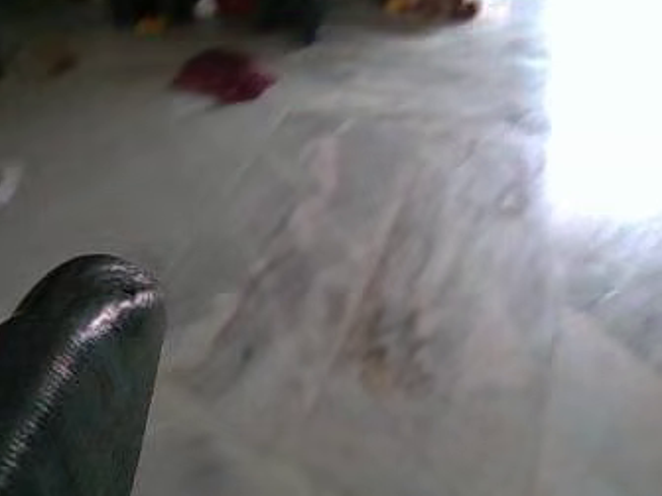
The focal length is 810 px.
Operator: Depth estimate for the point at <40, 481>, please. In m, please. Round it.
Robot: About 0.07 m
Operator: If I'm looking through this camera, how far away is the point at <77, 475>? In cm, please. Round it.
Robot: About 7 cm
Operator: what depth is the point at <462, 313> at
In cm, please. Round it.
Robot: About 126 cm
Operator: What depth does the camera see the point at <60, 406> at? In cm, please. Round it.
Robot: About 7 cm
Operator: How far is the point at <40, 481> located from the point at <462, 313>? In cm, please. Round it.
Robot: About 122 cm
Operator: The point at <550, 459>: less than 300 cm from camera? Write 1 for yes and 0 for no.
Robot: 1
